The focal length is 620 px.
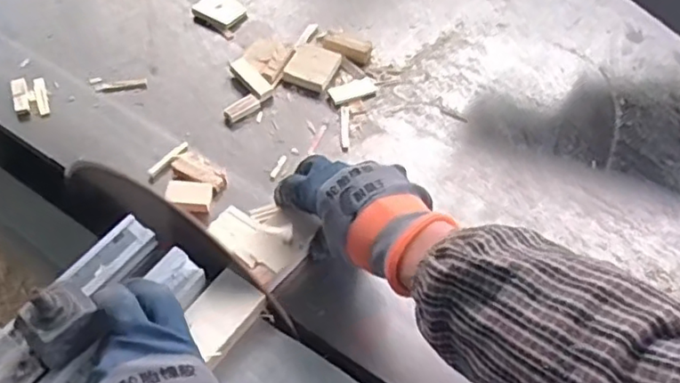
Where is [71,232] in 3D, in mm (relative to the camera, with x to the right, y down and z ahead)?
(-258, 39, 596)

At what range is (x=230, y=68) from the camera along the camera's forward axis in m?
0.67

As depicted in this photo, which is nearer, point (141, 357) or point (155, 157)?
point (141, 357)

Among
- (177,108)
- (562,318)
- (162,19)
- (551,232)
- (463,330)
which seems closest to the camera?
(562,318)

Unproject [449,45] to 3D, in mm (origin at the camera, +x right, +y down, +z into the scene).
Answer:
(126, -169, 720)

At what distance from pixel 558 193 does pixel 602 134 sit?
9.7cm

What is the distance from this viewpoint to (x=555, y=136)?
2.104ft

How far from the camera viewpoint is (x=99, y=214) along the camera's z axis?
0.58 metres

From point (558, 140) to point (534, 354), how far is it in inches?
14.55

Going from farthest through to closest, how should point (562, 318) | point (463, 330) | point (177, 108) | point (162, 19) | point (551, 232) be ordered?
point (162, 19) → point (177, 108) → point (551, 232) → point (463, 330) → point (562, 318)

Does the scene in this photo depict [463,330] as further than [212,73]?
No

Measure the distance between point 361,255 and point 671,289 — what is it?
28.8 centimetres

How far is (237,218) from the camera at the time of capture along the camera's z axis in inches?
21.68

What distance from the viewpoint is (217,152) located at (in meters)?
0.61

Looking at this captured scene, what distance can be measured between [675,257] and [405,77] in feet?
1.06

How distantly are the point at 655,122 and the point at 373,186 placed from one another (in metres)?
0.37

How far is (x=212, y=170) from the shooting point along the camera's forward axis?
1.922 feet

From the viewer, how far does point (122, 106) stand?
63.9cm

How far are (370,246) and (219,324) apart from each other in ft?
0.43

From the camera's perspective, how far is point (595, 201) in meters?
0.59

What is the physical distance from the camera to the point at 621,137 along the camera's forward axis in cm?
64.4

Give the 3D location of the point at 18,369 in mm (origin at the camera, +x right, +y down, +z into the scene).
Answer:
(-207, 114, 398)

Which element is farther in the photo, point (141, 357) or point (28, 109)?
point (28, 109)
